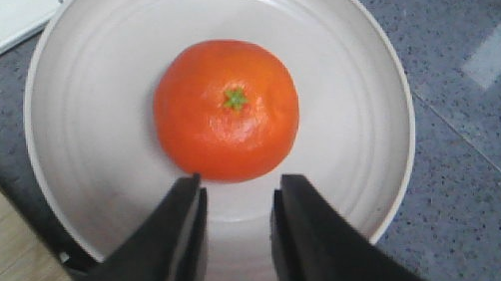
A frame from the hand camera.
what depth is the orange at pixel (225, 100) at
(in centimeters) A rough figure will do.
21 centimetres
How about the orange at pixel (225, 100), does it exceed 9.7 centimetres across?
No
